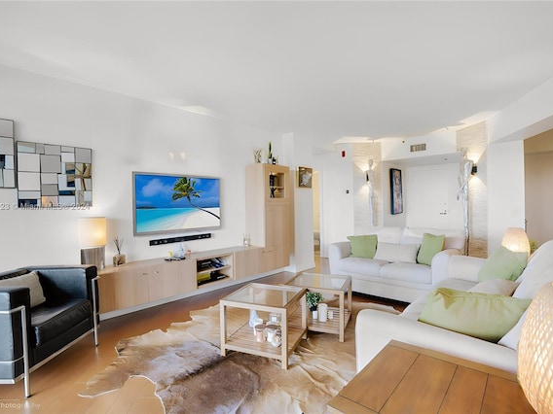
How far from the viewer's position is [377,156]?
20.7 ft

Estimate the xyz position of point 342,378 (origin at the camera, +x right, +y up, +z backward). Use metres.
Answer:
(0.48, -1.25, -2.03)

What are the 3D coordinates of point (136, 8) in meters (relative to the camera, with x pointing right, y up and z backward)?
(-0.93, 1.32, -1.86)

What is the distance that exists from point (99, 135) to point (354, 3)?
290cm

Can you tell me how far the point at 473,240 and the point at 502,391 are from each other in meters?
5.08

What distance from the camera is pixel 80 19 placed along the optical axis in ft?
6.45

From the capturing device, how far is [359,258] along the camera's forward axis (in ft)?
12.8

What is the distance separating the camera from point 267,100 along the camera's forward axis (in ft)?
11.7

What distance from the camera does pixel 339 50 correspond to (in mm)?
2401

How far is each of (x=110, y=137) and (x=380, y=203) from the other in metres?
5.31

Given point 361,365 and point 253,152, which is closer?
point 361,365

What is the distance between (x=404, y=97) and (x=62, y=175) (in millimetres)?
4044

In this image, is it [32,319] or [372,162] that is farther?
[372,162]

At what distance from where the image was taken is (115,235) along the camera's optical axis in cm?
325

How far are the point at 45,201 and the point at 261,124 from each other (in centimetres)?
308

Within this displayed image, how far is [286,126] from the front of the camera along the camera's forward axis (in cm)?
477

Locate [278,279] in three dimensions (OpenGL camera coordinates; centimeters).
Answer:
(4, -123, -473)

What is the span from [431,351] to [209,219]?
11.4ft

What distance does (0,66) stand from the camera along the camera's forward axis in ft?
8.40

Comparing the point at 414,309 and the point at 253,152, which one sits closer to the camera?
the point at 414,309

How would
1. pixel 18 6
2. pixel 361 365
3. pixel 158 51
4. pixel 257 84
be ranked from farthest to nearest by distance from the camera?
pixel 257 84
pixel 158 51
pixel 18 6
pixel 361 365

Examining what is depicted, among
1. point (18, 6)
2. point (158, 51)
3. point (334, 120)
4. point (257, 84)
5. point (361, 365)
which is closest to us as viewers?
point (361, 365)

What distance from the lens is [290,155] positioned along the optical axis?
5.21 metres
